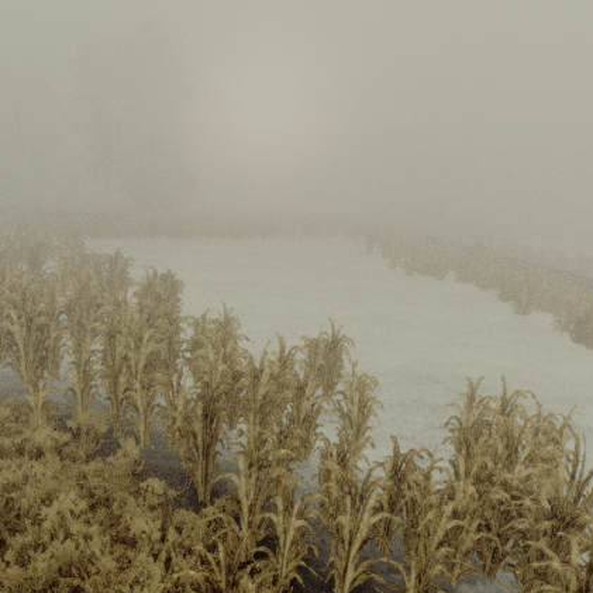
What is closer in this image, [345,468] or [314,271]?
[345,468]

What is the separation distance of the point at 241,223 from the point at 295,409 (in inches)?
1243

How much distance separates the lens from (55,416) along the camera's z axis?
7396 mm

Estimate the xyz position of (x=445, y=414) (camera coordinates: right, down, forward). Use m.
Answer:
(3.20, 2.61, 10.19)

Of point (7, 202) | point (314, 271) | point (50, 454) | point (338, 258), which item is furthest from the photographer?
point (7, 202)

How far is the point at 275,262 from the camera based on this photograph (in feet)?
94.2

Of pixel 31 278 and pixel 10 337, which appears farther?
pixel 31 278

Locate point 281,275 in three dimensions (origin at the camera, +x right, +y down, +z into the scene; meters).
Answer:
(-0.97, -1.13, 24.83)

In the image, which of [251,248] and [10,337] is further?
[251,248]

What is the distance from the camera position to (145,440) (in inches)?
292

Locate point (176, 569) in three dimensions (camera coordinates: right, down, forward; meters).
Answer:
(-1.22, 2.77, 4.35)

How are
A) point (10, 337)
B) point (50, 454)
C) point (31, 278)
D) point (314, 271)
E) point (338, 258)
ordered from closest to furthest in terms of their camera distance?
point (50, 454) < point (10, 337) < point (31, 278) < point (314, 271) < point (338, 258)

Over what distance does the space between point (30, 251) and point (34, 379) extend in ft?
41.0

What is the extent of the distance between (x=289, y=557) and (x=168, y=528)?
5.76 feet

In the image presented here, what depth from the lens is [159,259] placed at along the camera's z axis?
2613cm

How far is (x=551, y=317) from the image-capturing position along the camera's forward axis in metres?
20.2

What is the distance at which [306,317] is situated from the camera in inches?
676

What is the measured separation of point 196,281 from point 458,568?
18.0 metres

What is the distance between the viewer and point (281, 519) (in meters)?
4.77
